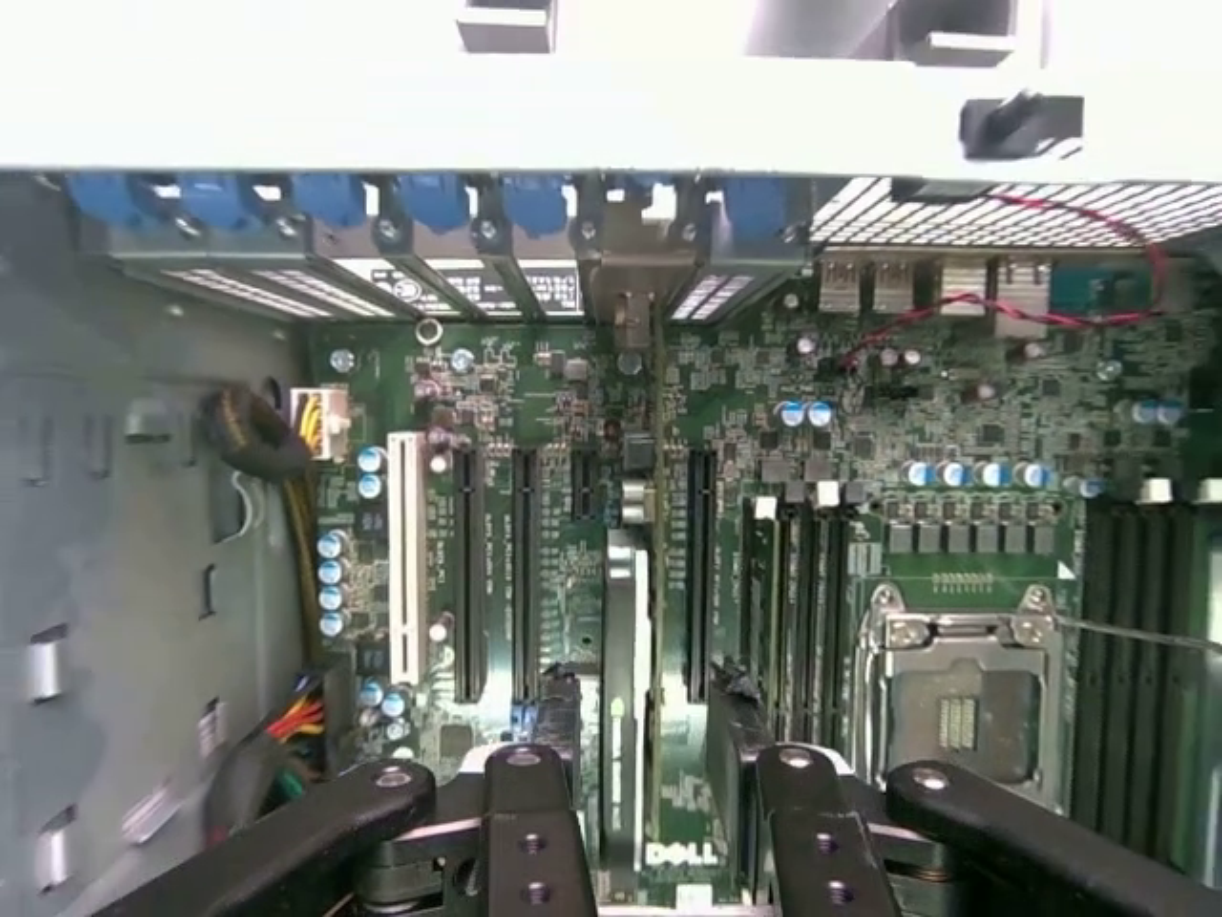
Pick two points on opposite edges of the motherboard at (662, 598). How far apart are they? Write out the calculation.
Real span ≈ 27.2 cm
Endpoints: (324, 630), (1084, 560)
Apparent span = sqrt((1084 - 324)^2 + (630 - 560)^2) = 763 px
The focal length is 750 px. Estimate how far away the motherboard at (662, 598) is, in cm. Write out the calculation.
Depth = focal length * real span / apparent span = 750 * 27.2 / 763 = 26.7 cm
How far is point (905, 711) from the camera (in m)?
0.270
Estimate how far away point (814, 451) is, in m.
0.266
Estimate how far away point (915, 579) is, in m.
0.269
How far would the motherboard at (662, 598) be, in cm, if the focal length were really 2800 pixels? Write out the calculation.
Depth = focal length * real span / apparent span = 2800 * 27.2 / 763 = 99.8 cm
